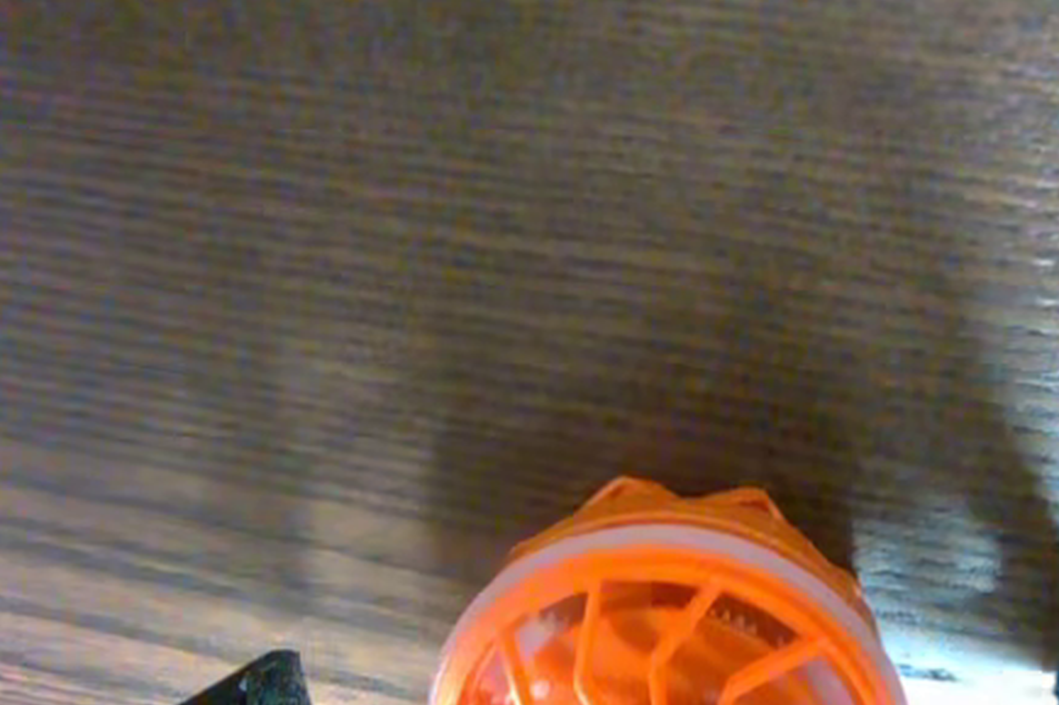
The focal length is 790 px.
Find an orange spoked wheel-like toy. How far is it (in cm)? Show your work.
Location: (669, 701)
Edge pixels: (445, 662), (889, 662)
Span in the image = 889 − 445 = 444 px
Real span ≈ 4.6 cm
Depth = focal length × real span / span in the image = 790 × 4.6 / 444 = 8.2 cm
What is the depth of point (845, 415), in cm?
9.6
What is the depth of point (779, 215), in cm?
9.1
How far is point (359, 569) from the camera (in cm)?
10.8
